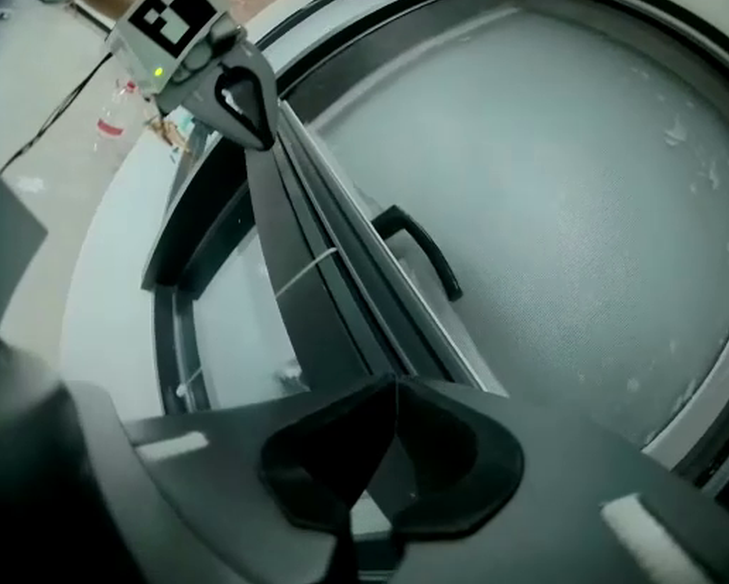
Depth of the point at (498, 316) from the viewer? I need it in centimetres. Roughly 20.8 centimetres.
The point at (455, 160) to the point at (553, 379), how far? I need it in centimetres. 30.7 centimetres
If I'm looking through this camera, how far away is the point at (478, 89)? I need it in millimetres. Maybe 246 millimetres.
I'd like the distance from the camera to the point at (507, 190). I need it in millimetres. Looks like 215 millimetres.
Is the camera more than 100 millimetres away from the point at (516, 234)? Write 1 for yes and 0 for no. 1
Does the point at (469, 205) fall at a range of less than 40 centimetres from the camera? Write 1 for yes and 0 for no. 1
